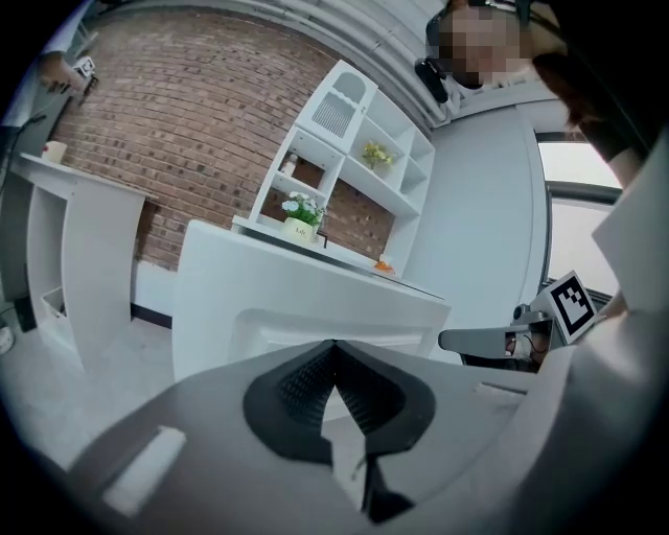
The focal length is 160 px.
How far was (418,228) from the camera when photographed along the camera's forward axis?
144.0 cm

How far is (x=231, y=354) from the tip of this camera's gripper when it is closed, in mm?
101

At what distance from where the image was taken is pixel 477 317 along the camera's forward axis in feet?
2.90

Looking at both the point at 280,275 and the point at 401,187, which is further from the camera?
the point at 401,187

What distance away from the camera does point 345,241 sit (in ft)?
3.89

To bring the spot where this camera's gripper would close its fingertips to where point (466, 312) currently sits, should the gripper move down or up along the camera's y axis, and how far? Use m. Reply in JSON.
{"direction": "down", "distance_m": 0.316}

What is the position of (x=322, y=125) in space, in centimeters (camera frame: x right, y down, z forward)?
(-5.6, -66.5, 61.7)

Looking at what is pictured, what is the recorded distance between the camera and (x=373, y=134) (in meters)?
0.82

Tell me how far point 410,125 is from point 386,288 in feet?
4.64

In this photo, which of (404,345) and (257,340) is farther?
(404,345)

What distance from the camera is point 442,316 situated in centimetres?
24.4

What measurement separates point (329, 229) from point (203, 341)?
3.472 ft

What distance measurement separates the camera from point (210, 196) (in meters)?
0.72

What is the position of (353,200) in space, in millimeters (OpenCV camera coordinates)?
(148, -483, 1143)

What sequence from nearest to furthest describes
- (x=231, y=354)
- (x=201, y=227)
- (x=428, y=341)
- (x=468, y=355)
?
(x=201, y=227)
(x=231, y=354)
(x=468, y=355)
(x=428, y=341)

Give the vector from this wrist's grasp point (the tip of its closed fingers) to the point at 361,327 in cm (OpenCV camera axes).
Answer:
(2.0, 1.4, 4.8)

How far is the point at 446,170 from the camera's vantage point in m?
1.29

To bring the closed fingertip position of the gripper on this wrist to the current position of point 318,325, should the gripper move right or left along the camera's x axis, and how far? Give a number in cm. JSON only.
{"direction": "left", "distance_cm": 2.2}

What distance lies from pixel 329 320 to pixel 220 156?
108.7cm

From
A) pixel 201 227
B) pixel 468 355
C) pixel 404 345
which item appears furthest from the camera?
pixel 404 345

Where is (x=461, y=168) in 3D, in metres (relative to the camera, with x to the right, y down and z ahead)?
(1.251, -0.937, 1.163)

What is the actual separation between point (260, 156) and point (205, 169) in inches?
13.19

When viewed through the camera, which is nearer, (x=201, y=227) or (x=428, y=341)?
(x=201, y=227)

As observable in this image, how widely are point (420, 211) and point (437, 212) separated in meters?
0.43

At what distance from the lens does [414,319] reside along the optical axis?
0.20 metres

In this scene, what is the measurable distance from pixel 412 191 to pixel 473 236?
0.62 m

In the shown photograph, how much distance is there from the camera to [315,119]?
1.951ft
